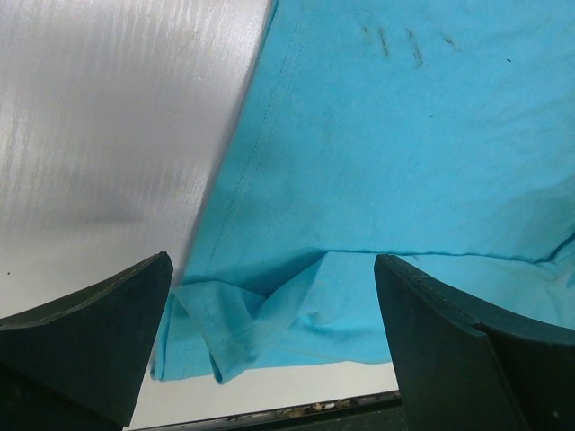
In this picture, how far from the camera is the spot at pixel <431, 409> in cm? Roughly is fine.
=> Approx. 9 centimeters.
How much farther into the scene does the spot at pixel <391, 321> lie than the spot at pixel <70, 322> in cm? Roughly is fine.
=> Approx. 5 centimeters.
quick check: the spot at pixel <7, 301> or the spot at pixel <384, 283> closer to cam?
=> The spot at pixel <384, 283>.
